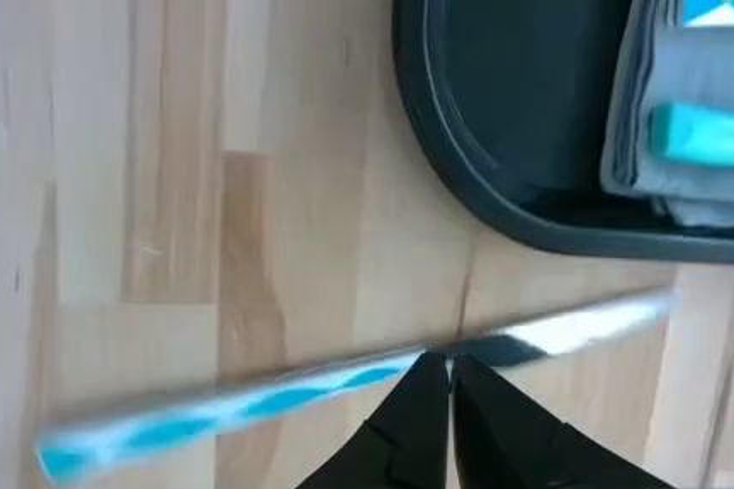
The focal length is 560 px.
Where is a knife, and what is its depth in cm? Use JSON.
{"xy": [111, 438], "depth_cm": 18.4}
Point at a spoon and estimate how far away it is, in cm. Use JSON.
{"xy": [700, 136], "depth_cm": 19.9}
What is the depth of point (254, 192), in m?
0.187
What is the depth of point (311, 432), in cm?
20.8
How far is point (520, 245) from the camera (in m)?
0.210
